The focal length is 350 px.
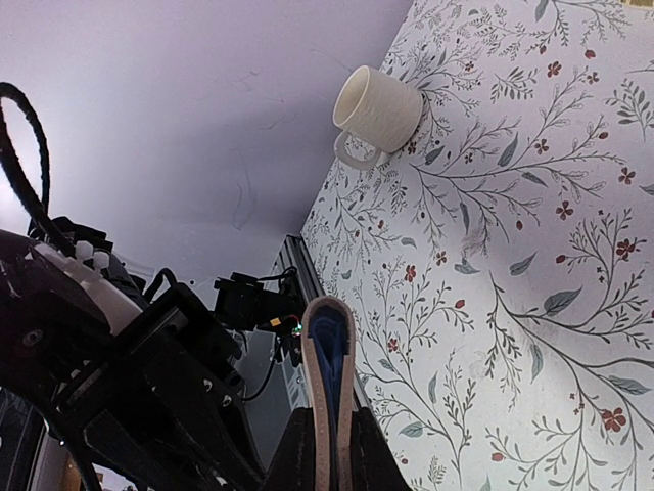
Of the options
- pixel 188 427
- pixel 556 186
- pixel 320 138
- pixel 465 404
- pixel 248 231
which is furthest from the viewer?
pixel 248 231

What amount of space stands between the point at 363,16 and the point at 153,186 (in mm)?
541

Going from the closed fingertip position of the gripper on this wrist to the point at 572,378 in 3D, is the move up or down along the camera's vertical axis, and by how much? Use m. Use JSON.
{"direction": "down", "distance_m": 0.033}

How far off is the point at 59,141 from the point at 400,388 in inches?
29.34

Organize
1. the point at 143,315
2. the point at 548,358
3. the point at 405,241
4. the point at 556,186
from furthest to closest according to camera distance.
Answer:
1. the point at 405,241
2. the point at 556,186
3. the point at 548,358
4. the point at 143,315

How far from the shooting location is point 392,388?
12.88 inches

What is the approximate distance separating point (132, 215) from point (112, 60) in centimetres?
32.4

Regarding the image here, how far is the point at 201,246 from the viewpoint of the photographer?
2.427 feet

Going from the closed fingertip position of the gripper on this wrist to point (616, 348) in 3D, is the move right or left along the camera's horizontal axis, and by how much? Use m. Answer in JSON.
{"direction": "right", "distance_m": 0.171}

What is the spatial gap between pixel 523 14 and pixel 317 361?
39.7cm

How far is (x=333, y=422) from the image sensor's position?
7.6 cm

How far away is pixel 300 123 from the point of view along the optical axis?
663 millimetres

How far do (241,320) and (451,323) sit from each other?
341mm

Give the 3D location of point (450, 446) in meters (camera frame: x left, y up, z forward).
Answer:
(-0.099, -0.165, 0.239)

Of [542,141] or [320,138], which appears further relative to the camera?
[320,138]

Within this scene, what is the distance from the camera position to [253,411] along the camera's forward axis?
666 millimetres

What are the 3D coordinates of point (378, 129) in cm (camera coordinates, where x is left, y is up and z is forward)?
(-6.2, 14.1, 41.3)

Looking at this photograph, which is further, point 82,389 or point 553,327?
point 553,327

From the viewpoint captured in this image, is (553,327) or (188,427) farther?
(553,327)

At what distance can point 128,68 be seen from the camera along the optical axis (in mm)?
522

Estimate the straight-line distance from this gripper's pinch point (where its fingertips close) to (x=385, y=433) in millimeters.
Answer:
264

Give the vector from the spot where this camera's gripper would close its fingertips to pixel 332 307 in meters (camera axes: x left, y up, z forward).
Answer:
(0.000, 0.034, 0.009)

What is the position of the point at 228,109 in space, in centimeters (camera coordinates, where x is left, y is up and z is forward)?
(19.2, 25.6, 61.6)

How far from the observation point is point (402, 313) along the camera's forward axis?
0.35m

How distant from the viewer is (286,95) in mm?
629

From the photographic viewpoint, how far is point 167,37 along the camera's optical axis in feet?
1.69

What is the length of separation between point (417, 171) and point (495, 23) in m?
0.21
